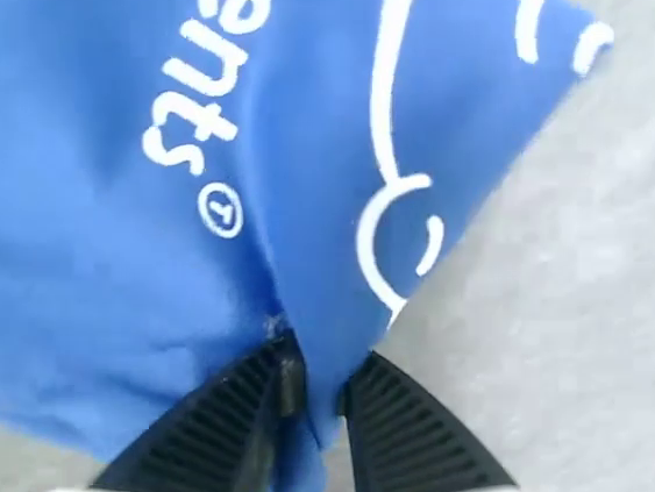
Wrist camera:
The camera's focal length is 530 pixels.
quick q: point (243,411) under 20 centimetres from the cam?
[A] No [B] Yes
[B]
quick q: point (26,450) under 8 centimetres from the cam?
[A] Yes [B] No
[B]
quick q: point (143,480) under 10 centimetres from the cam?
[A] No [B] Yes
[B]
quick q: point (2,485) under 10 centimetres from the cam?
[A] No [B] Yes
[A]
quick q: point (168,449) under 4 centimetres from the cam?
[A] Yes [B] No
[B]
Determine the distance from point (143,480) to point (168,449). (Unit: cm)
0.7 centimetres.
